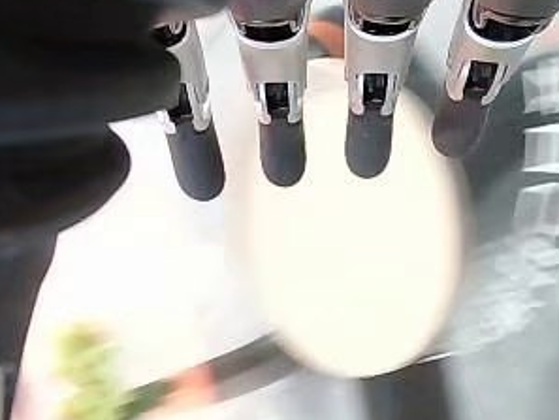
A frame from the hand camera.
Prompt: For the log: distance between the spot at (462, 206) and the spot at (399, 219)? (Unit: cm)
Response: 4.4

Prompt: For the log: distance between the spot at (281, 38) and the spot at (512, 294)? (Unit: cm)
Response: 22.8

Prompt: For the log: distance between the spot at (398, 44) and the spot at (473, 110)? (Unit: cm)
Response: 2.6

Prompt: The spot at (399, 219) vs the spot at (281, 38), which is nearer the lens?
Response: spot at (281, 38)

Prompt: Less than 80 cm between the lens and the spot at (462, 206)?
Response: Yes.

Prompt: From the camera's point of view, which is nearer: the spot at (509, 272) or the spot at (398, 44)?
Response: spot at (398, 44)

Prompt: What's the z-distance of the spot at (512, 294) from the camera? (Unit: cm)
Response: 30.9

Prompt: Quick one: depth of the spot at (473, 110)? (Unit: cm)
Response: 14.6

